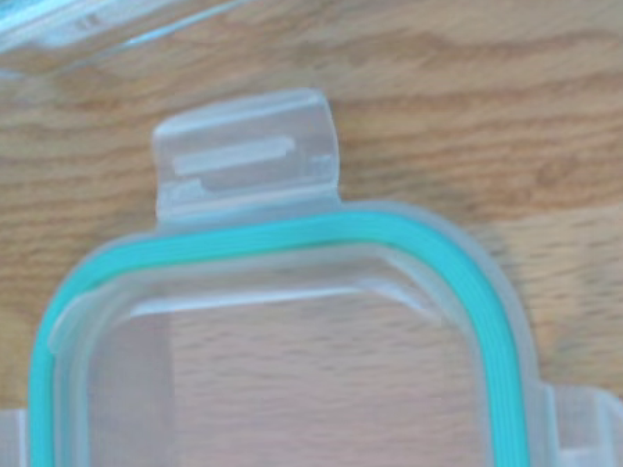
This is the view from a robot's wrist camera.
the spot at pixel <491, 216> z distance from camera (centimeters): 17.1
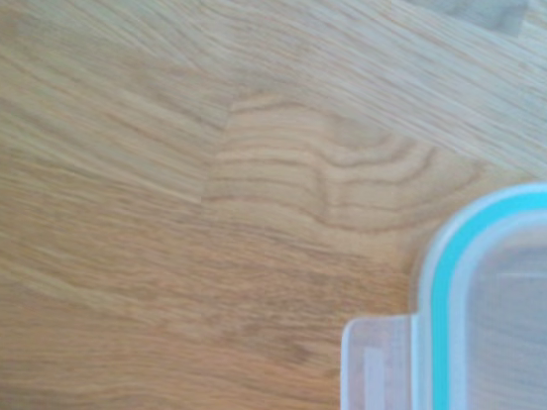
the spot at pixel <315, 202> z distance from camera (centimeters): 23.4
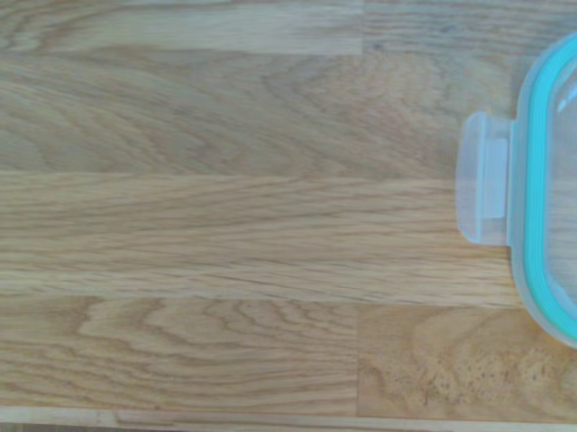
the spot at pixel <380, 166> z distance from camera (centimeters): 21.8
